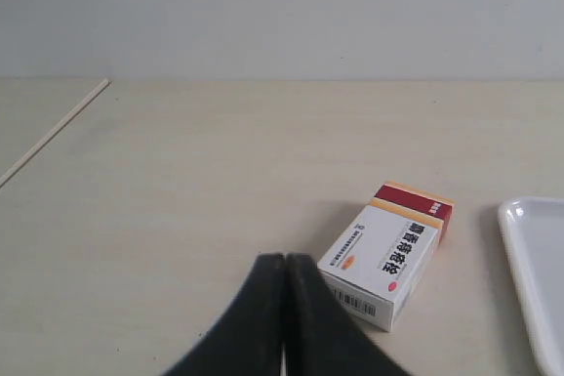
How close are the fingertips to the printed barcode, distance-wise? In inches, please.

8.5

